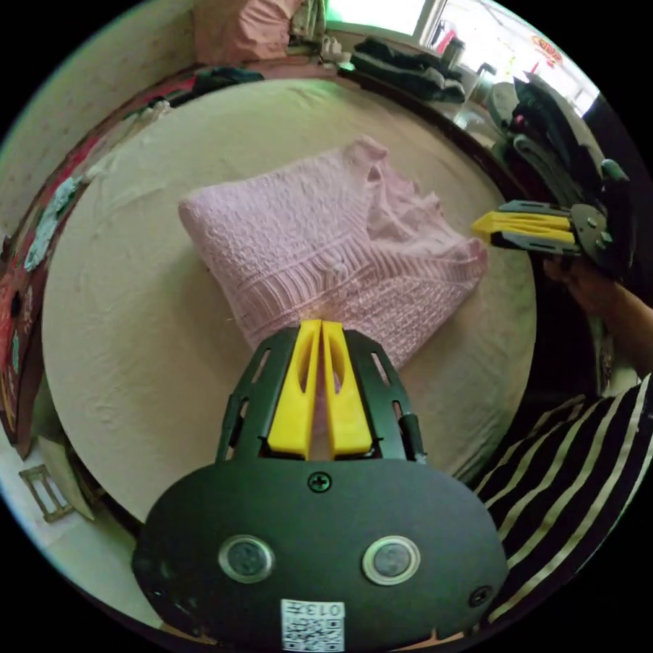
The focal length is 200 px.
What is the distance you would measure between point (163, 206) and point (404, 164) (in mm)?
384

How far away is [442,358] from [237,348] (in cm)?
22.7

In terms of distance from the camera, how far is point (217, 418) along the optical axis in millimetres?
166

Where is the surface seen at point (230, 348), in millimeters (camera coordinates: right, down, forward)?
(-94, 22, 184)

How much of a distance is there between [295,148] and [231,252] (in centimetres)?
23.7

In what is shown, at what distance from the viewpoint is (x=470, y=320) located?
0.229m

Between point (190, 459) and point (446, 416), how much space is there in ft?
0.970

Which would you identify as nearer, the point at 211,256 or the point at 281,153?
the point at 211,256

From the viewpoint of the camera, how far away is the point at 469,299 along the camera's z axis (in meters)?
0.233

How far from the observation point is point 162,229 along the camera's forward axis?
0.200 m

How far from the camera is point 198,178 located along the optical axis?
0.717 feet

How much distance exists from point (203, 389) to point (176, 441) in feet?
0.234

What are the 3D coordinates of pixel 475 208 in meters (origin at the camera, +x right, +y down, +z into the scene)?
(0.266, -0.209, 0.265)

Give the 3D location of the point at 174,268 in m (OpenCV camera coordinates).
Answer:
(-0.178, -0.068, 0.191)

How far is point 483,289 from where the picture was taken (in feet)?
0.785

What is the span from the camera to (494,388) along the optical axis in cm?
22.1

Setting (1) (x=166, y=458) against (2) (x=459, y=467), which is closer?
(1) (x=166, y=458)

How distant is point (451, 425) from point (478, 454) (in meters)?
0.088

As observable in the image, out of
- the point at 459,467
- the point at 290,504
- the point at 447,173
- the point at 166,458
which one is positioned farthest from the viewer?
the point at 447,173

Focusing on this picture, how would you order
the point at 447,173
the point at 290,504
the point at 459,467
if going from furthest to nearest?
1. the point at 447,173
2. the point at 459,467
3. the point at 290,504

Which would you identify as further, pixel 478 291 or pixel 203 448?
pixel 478 291

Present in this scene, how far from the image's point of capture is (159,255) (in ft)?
0.632

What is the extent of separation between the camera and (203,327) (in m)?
0.185
